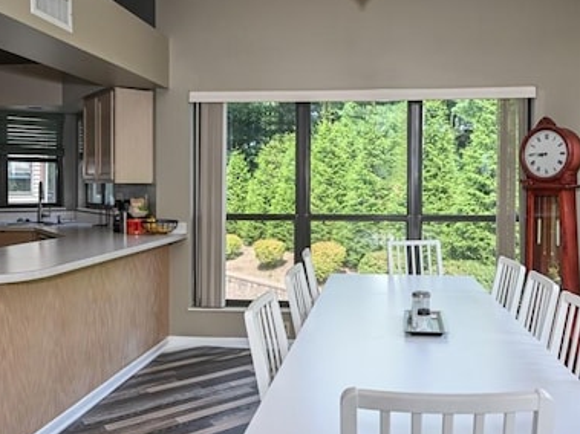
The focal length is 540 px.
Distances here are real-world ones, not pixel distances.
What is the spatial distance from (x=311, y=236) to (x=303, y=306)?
189cm

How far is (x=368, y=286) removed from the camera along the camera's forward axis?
3.18 metres

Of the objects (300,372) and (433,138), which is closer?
(300,372)

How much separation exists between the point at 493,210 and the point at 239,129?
7.29 feet

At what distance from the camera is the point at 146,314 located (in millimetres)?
4278

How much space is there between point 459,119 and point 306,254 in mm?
2038

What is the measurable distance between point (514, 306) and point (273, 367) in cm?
145

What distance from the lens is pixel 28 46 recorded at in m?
3.13

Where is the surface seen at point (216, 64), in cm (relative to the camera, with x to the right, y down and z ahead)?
(-61, -127, 453)

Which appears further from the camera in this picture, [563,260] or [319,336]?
[563,260]

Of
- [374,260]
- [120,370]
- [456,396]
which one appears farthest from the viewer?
[374,260]

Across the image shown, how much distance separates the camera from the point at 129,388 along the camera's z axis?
375 centimetres

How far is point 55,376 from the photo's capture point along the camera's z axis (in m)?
3.11

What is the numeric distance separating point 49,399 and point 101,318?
2.07ft

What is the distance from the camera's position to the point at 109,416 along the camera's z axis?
10.9 ft

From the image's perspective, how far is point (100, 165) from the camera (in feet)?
15.4

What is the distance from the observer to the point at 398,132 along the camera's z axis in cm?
440

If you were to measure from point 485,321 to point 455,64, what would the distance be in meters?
2.50

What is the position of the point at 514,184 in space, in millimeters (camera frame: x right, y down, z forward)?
(1777, -259, 4130)

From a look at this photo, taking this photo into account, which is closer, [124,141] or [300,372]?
[300,372]

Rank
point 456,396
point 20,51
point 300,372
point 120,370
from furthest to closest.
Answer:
point 120,370 > point 20,51 > point 300,372 > point 456,396

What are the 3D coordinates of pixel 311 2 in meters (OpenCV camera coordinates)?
(0.18, -1.76, 4.34)

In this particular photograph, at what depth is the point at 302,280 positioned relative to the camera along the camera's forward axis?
8.93ft
